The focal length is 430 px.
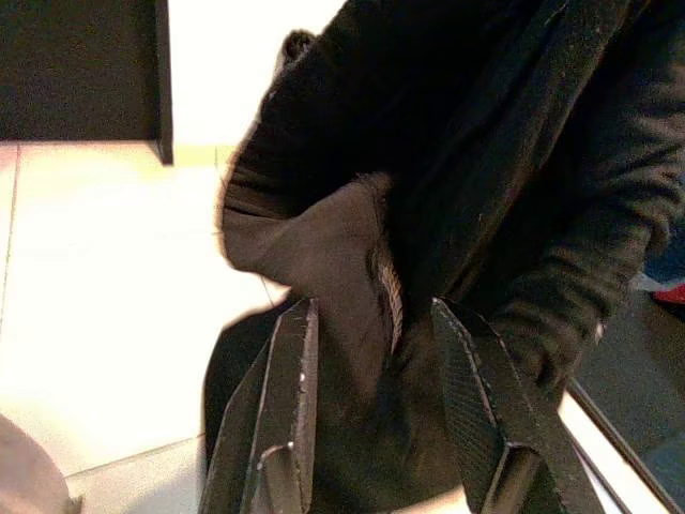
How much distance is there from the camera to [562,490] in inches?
2.53

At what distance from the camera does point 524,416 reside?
0.069m

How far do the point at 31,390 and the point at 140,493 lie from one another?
284mm

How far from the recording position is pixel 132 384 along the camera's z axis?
83.2cm

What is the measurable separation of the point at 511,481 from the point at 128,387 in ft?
2.962

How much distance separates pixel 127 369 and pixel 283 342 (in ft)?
2.915

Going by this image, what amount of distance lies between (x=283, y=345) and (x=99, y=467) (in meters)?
0.842

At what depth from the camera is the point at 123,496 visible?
2.364ft

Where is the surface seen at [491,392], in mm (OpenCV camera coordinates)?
(25, 23, 72)

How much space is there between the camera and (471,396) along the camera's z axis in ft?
0.252

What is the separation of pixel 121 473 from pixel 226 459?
837mm

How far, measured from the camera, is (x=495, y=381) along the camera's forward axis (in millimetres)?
74

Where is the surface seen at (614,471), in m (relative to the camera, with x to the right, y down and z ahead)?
(0.577, 0.464, 0.917)

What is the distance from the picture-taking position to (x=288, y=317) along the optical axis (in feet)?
0.302

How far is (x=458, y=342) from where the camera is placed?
8.6cm

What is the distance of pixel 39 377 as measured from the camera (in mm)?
809

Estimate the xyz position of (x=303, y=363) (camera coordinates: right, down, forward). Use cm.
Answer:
(-0.7, 2.1, 8.0)

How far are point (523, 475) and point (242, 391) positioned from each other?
0.048 m
